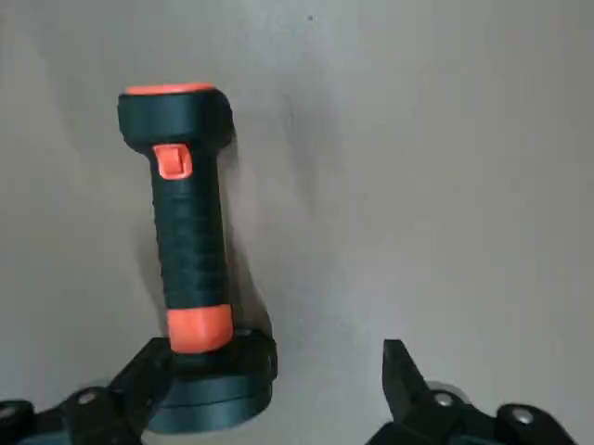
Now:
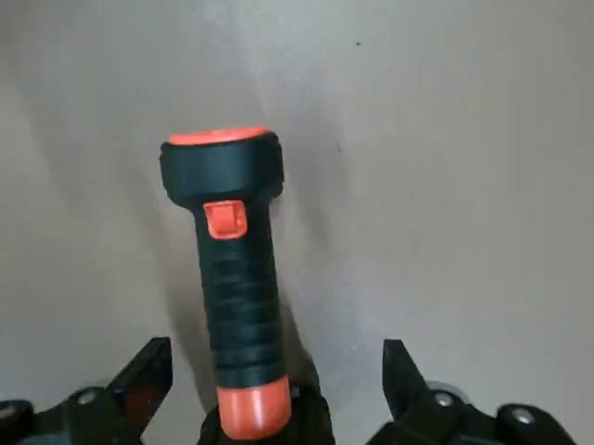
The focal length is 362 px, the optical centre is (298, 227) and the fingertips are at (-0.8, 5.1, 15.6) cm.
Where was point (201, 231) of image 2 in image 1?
[155, 172]
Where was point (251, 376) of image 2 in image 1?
[193, 299]
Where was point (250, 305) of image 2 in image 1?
[193, 237]
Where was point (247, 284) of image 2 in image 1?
[193, 219]
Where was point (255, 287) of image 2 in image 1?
[200, 222]
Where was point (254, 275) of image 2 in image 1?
[199, 212]
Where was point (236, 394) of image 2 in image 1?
[180, 314]
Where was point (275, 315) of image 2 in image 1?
[218, 249]
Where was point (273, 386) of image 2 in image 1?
[213, 309]
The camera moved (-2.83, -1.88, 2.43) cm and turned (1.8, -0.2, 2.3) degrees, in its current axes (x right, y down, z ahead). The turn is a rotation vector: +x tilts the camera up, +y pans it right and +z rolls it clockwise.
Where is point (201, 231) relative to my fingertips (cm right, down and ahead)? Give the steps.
Same point in image 1: (155, 172)
Lens distortion: small
Without the rotation = (155, 172) rotated by (-1.8, 0.2, -2.3) degrees = (155, 189)
Parallax in x = 155 - 201 = -46 px
Pixels from centre = 155 - 298 = -143 px
Depth = (focal length * move right - pixels from centre * move ahead) / parallax = (362 * (-2.83) - (-143) * 2.43) / (-46) = (-1024.46 - (-347.49)) / (-46) = -676.97 / (-46) = 14.7 cm
Right of the camera = (x - centre x) * depth / focal length = (201 - 298) * 14.7 / 362 = -3.9 cm
Down from the camera = (y - centre y) * depth / focal length = (231 - 227) * 14.7 / 362 = 0.2 cm
Offset = (right, down, depth) - fingertips = (-3.9, 0.2, 14.7) - (-0.8, 5.1, 15.6) = (-3.1, -4.9, -0.9) cm
Between the fingers? no
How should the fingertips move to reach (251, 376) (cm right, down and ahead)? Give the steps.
Same point in image 1: (193, 299)
Lens distortion: small
Without the rotation = (193, 299) rotated by (-1.8, 0.2, -2.3) degrees = (197, 315)
Parallax in y = 315 - 376 = -61 px
Pixels from centre = 315 - 227 = 88 px
Depth = (focal length * move down - pixels from centre * move ahead) / parallax = (362 * (-1.88) - 88 * 2.43) / (-61) = (-680.56 - 213.84) / (-61) = -894.4 / (-61) = 14.7 cm
Right of the camera = (x - centre x) * depth / focal length = (251 - 298) * 14.7 / 362 = -1.9 cm
Down from the camera = (y - centre y) * depth / focal length = (376 - 227) * 14.7 / 362 = 6.1 cm
Offset = (right, down, depth) - fingertips = (-1.9, 6.1, 14.7) - (-0.8, 5.1, 15.6) = (-1.1, 1.0, -0.9) cm
Between the fingers? yes
